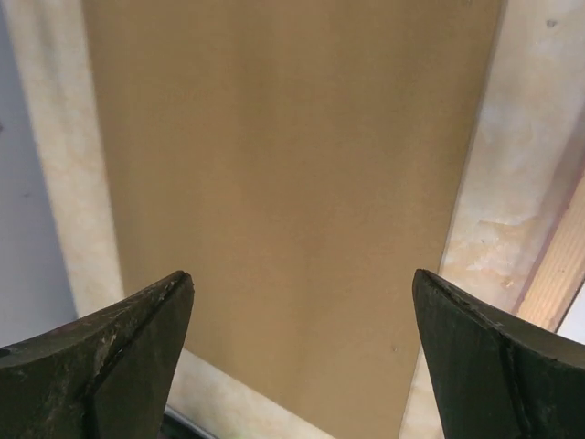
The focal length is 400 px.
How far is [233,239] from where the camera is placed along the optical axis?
0.996 ft

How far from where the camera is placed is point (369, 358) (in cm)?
26.6

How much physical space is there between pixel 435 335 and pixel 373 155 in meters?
0.121

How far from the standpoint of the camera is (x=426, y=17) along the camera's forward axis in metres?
0.182

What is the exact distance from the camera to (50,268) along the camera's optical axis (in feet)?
1.764

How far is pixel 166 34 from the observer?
0.906 ft

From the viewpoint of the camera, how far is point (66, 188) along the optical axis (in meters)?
0.425

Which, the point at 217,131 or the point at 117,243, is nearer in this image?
the point at 217,131

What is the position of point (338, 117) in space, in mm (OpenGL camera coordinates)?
(26, 58, -223)

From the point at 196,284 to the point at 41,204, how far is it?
27.1cm

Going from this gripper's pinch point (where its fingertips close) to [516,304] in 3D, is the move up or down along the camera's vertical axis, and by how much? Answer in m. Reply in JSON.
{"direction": "down", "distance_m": 0.022}

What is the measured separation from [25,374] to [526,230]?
0.654 feet

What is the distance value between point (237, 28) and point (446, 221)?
0.169m

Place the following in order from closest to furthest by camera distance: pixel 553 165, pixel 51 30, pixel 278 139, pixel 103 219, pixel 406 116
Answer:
1. pixel 553 165
2. pixel 406 116
3. pixel 278 139
4. pixel 51 30
5. pixel 103 219

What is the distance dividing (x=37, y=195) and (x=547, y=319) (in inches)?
20.73

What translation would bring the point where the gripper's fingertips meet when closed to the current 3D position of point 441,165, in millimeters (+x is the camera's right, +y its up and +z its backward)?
(73, 49, -50)

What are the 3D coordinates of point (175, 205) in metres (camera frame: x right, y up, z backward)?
(-0.096, 0.012, -0.329)

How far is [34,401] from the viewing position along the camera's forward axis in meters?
0.065

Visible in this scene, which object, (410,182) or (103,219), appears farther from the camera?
(103,219)

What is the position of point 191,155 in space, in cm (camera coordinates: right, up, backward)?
(-7.5, 4.7, -30.0)

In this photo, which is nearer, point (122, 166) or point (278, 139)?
point (278, 139)

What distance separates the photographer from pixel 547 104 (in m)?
0.165

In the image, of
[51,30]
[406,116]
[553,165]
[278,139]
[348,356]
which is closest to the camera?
[553,165]

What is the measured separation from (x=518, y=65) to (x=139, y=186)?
0.975 feet

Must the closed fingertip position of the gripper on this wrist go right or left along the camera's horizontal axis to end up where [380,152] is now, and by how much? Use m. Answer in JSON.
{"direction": "right", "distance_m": 0.045}

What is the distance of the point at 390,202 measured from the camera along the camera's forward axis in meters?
0.221

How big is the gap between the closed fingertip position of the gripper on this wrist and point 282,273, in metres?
0.139
